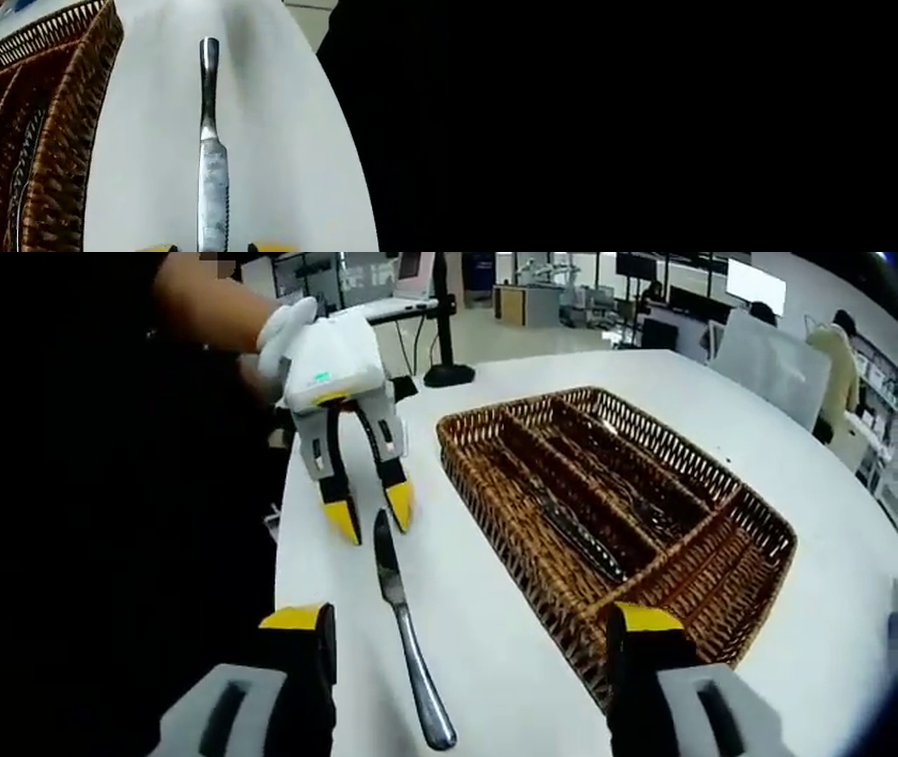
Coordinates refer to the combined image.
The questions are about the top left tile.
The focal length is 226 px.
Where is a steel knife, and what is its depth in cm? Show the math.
Position in the image: (212, 160)
Edge pixels: (199, 174), (227, 175)
Span in pixels = √((227 − 199)² + (175 − 174)²) = 28 px
True span ≈ 1.8 cm
Depth = focal length × true span / span in pixels = 226 × 1.8 / 28 = 14.5 cm
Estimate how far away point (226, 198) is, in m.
0.134
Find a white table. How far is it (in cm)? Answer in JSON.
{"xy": [145, 100], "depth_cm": 17.6}
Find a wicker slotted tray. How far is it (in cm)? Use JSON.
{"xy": [71, 132], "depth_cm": 13.1}
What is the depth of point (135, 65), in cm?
19.8
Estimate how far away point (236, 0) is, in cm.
25.3
